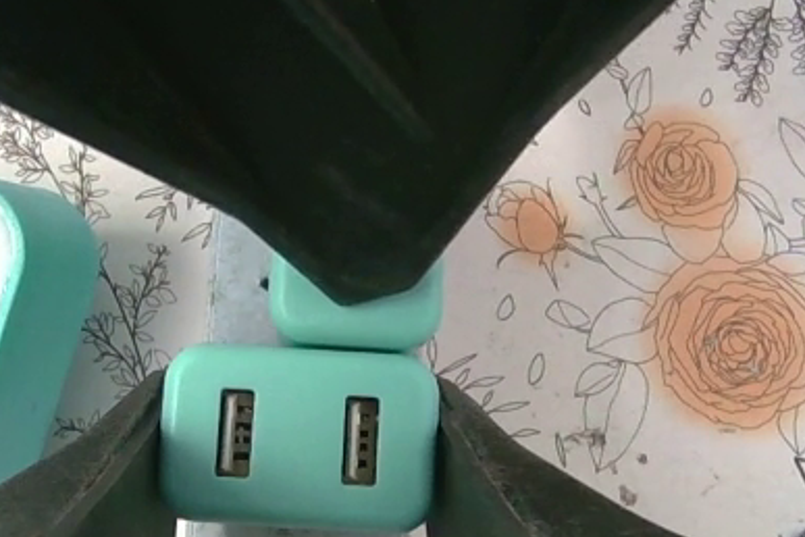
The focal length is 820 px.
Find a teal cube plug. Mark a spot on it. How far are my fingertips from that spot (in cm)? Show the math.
Where the fingertips would meet: at (304, 395), depth: about 14.9 cm
Teal cube plug: at (279, 438), depth: about 11.6 cm
Forward = object depth - fingertip depth = 11.6 - 14.9 = -3.3 cm
Right of the fingertips: about -0.3 cm
Down from the fingertips: about 0.2 cm
Total distance = sqrt(forward^2 + right^2 + down^2) = sqrt((-3.3)^2 + (-0.3)^2 + 0.2^2) = 3.3 cm
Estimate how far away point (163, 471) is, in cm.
11.6
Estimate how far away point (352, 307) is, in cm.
11.7
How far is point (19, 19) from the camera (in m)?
0.062
